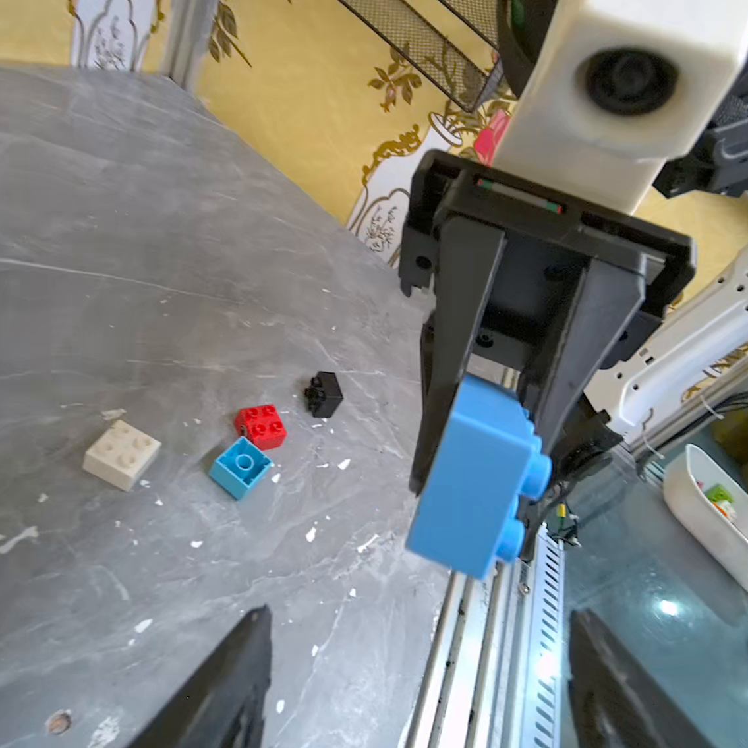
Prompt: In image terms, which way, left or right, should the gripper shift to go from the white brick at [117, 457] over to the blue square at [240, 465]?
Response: right

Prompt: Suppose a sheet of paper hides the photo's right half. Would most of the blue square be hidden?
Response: no

